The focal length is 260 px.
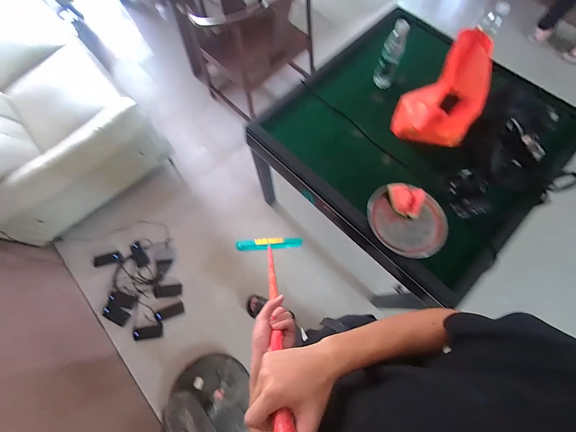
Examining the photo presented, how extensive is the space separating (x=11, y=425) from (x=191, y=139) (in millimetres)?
1578

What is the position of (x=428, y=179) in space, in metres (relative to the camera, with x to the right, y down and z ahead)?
(0.489, -0.126, 0.904)

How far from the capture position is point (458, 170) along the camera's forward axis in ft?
3.092

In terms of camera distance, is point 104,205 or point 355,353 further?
point 104,205

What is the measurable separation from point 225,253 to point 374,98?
3.834 ft

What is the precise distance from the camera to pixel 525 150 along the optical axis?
2.838ft

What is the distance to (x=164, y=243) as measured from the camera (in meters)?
1.598

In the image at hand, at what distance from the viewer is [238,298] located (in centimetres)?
155.5

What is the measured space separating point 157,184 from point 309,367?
5.430 feet

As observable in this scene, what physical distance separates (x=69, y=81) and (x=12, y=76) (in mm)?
368

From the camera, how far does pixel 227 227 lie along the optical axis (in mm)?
1650

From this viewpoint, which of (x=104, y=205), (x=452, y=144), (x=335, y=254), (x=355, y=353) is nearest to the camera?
(x=355, y=353)

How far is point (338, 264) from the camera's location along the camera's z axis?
1527 millimetres

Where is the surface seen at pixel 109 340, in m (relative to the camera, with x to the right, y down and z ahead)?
(-0.961, 0.668, 1.394)

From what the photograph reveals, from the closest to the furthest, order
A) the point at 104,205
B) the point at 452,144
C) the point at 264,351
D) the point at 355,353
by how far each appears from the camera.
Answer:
the point at 355,353, the point at 264,351, the point at 452,144, the point at 104,205

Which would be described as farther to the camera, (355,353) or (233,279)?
(233,279)

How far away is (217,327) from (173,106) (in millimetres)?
1735

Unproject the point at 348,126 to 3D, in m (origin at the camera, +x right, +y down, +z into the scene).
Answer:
(0.236, -0.352, 1.017)

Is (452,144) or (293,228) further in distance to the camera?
(293,228)

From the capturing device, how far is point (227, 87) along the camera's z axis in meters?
1.803

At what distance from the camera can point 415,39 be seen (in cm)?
119.8

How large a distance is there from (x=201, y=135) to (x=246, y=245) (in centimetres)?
96.0

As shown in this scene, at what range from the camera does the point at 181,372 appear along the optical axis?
130.4 centimetres
